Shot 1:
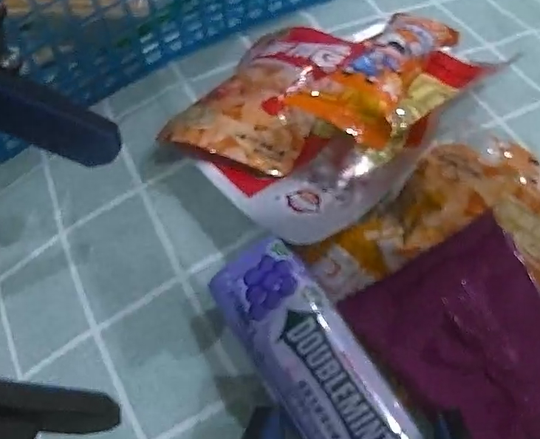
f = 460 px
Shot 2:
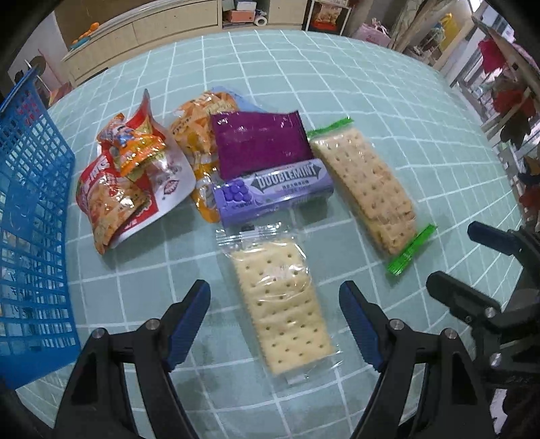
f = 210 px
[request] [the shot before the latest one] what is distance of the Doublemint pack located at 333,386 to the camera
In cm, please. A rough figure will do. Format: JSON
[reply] {"result_cm": 10}
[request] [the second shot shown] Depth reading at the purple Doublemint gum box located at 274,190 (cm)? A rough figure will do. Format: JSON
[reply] {"result_cm": 13}
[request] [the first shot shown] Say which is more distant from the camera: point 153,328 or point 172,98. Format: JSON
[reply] {"result": "point 172,98"}
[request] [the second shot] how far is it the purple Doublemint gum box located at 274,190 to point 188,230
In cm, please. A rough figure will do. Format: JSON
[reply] {"result_cm": 7}
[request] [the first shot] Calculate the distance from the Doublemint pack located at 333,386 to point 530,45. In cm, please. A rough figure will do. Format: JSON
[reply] {"result_cm": 20}
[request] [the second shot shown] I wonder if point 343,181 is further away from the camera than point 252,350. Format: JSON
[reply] {"result": true}
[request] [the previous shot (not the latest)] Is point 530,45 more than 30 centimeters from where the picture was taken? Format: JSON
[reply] {"result": false}
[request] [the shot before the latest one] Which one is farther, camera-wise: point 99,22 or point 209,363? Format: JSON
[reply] {"result": "point 99,22"}
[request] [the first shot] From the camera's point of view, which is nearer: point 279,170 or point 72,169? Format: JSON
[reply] {"result": "point 279,170"}
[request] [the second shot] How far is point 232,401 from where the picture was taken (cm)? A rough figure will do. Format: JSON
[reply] {"result_cm": 11}
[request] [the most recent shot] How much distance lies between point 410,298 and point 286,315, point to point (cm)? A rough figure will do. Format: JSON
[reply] {"result_cm": 12}
